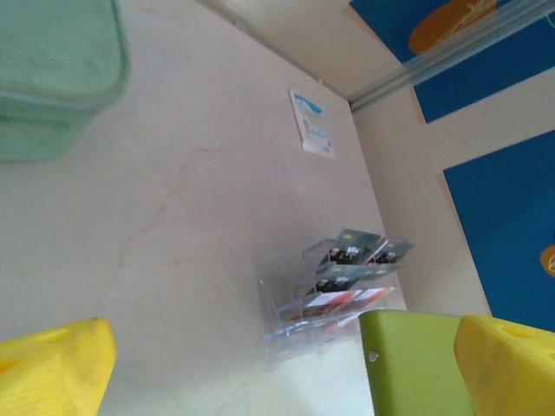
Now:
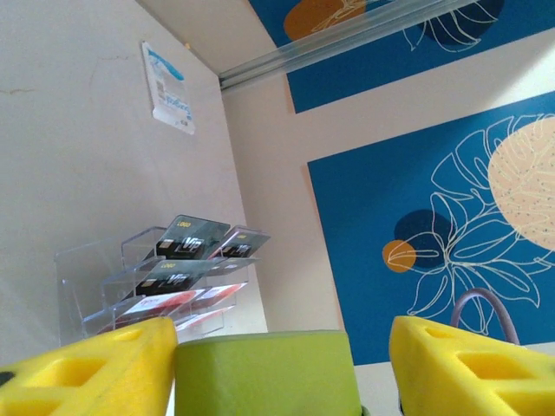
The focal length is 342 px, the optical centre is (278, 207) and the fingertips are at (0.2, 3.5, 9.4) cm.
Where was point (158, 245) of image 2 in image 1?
[329, 253]
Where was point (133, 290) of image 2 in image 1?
[313, 288]
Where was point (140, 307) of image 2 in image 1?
[316, 301]
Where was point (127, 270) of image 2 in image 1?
[308, 273]
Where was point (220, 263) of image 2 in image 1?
[373, 269]
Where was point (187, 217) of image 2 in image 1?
[349, 231]
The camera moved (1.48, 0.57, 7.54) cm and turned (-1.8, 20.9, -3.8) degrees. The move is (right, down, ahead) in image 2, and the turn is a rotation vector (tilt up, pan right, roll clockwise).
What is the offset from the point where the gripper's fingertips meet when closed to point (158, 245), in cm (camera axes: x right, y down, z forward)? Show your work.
Same point in image 1: (329, 253)
Lens distortion: small
Corrected for the turn = (329, 253) rotated by (1.8, -20.9, 3.8) degrees = (200, 242)
Parallax in x = 200 - 158 = 42 px
Pixels from centre = 200 - 278 = -78 px
Depth = (focal length * move right - pixels from centre * move ahead) / parallax = (342 * 1.48 - (-78) * 7.54) / 42 = (506.16 - (-588.12)) / 42 = 1094.28 / 42 = 26.1 cm
Right of the camera = (x - centre x) * depth / focal length = (158 - 278) * 26.1 / 342 = -9.2 cm
Down from the camera = (y - centre y) * depth / focal length = (245 - 207) * 26.1 / 342 = 2.9 cm
Offset = (right, down, depth) - fingertips = (-9.2, 2.9, 26.1) - (0.2, 3.5, 9.4) = (-9.4, -0.6, 16.7) cm
Between the fingers? no
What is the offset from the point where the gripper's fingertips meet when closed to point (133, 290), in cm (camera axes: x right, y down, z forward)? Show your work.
Same point in image 1: (313, 288)
Lens distortion: small
Corrected for the turn = (313, 288) rotated by (1.8, -20.9, 3.8) degrees = (181, 277)
Parallax in x = 181 - 133 = 48 px
Pixels from centre = 181 - 278 = -97 px
Depth = (focal length * move right - pixels from centre * move ahead) / parallax = (342 * 1.48 - (-97) * 7.54) / 48 = (506.16 - (-731.38)) / 48 = 1237.54 / 48 = 25.8 cm
Right of the camera = (x - centre x) * depth / focal length = (133 - 278) * 25.8 / 342 = -10.9 cm
Down from the camera = (y - centre y) * depth / focal length = (290 - 207) * 25.8 / 342 = 6.3 cm
Offset = (right, down, depth) - fingertips = (-10.9, 6.3, 25.8) - (0.2, 3.5, 9.4) = (-11.1, 2.8, 16.4) cm
Between the fingers? no
